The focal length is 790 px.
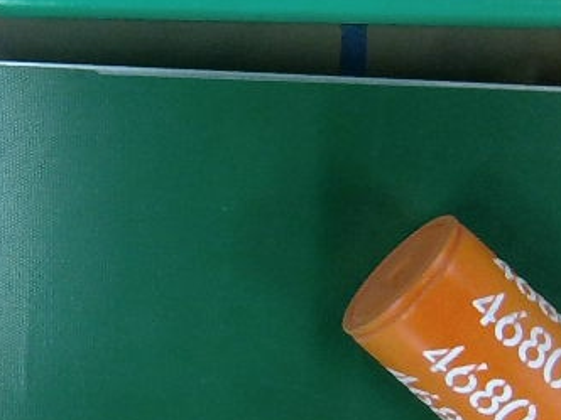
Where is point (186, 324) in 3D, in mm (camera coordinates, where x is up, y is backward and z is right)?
(-37, -252, -30)

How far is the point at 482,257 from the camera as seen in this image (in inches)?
8.46

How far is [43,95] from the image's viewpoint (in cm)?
24.2

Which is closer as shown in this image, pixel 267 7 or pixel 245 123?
pixel 245 123

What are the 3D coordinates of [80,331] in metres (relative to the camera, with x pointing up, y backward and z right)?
(-0.040, -0.250, -0.065)

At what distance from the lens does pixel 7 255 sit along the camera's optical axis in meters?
0.246

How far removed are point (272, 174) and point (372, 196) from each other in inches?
1.26

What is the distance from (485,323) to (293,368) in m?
0.071

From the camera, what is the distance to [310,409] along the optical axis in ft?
0.841

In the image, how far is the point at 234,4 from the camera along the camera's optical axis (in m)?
0.284

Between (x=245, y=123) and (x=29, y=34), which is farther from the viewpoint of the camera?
(x=29, y=34)

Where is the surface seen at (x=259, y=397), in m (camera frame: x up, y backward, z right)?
(-0.062, -0.255, -0.007)

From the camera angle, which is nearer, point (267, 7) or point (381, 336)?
point (381, 336)

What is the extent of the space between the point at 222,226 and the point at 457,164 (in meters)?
0.075

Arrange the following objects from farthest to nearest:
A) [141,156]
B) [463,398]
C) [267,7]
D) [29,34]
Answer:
[29,34]
[267,7]
[141,156]
[463,398]

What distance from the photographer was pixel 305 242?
252 mm

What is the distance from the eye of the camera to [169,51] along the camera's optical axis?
30.9 centimetres

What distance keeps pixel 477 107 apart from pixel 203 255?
96mm

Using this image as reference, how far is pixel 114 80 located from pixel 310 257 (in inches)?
3.25

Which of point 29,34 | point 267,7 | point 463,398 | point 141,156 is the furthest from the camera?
point 29,34

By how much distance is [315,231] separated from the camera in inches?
9.90

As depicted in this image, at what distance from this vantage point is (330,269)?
0.830 ft

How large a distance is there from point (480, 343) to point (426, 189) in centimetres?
6.0
